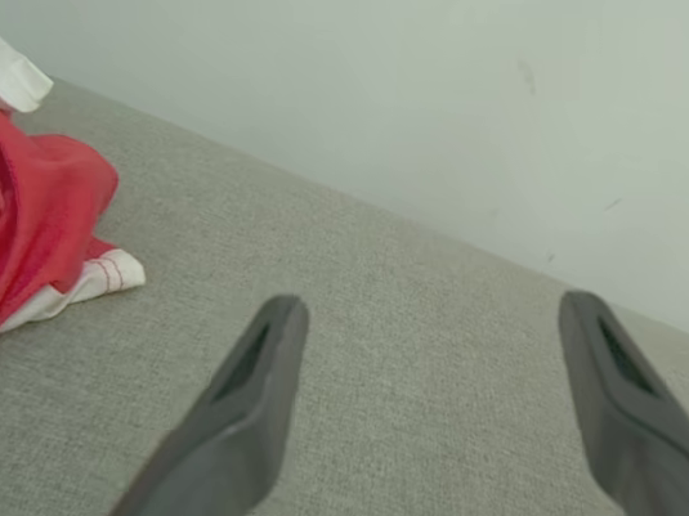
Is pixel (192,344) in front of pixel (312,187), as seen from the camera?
Yes
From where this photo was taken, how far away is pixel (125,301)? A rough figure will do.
Somewhere near 26 centimeters.
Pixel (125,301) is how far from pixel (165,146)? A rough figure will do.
15 centimeters or so.
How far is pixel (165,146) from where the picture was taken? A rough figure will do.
Depth: 38 centimeters.
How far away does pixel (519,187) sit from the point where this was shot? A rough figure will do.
Approximately 67 centimeters.
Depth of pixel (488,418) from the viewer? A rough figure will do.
Somewhere near 28 centimeters.
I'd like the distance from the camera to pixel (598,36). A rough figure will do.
I'd estimate 58 centimeters.
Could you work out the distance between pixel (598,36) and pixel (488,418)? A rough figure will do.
About 45 centimeters apart.
